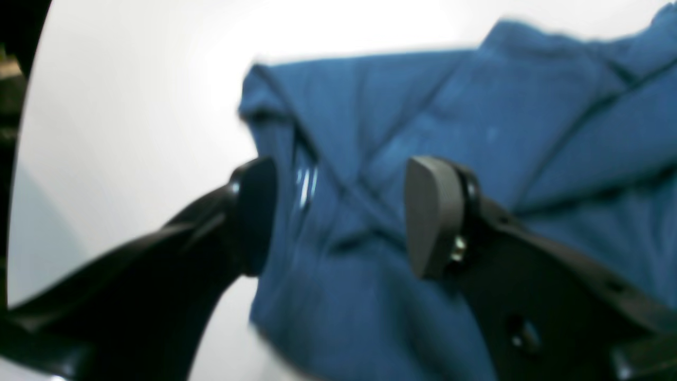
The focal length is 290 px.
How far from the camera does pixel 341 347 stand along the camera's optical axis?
19.3 centimetres

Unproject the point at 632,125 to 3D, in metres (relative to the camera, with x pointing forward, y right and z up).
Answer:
(0.196, 0.201, 0.047)

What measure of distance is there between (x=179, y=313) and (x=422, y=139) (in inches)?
7.29

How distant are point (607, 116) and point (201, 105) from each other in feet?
0.990

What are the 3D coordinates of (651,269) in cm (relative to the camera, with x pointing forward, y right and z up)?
(18.5, 20.2, -5.0)

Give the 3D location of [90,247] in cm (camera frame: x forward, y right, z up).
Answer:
(21.7, -19.4, -4.1)

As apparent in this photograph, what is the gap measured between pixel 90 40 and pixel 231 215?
0.286m

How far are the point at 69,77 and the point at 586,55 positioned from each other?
41.4 centimetres

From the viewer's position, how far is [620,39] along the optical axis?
20.7cm

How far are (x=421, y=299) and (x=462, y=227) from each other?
5.10 inches

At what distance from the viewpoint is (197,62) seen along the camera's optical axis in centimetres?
23.3

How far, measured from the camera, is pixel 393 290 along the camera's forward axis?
0.645 ft

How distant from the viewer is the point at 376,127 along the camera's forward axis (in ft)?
0.700

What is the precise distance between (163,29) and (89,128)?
103 mm

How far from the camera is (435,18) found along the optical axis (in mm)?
222

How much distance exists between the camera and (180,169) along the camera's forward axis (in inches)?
8.68

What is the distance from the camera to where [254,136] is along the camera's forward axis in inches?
8.65

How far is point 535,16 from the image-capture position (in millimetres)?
216
